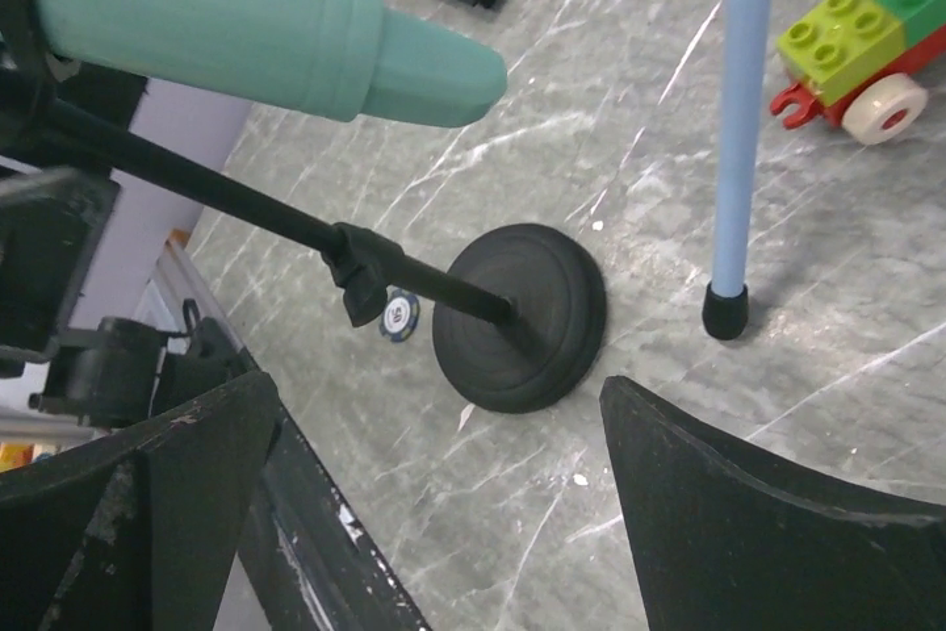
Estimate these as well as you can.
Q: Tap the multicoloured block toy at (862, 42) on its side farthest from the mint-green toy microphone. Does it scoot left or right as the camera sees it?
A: left
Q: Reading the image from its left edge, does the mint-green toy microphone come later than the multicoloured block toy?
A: no
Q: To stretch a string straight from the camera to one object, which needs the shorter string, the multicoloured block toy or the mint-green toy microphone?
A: the mint-green toy microphone
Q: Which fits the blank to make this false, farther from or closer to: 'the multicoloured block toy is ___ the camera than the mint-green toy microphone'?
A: closer to
